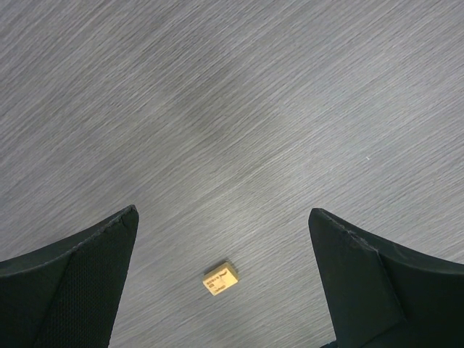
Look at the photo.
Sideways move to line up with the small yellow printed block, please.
left: 0.7 centimeters
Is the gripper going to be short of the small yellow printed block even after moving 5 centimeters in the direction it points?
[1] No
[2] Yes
1
